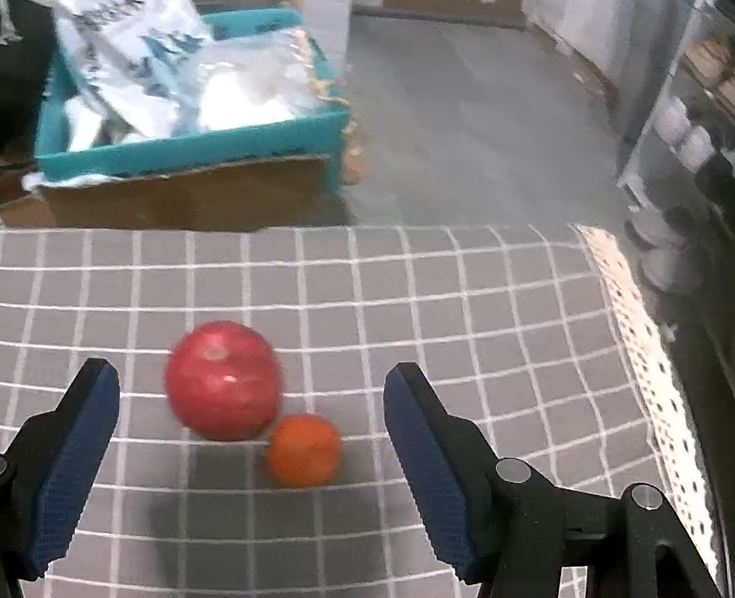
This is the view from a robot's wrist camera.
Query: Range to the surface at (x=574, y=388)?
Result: 13.4 in.
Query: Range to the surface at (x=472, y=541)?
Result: 2.8 in.
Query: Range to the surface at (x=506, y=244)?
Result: 15.3 in.
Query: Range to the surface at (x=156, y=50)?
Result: 18.8 in.
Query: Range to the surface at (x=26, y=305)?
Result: 12.0 in.
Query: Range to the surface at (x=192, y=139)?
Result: 18.3 in.
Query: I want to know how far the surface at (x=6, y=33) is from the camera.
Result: 14.6 in.
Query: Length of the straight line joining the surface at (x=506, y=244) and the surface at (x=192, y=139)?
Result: 12.7 in.
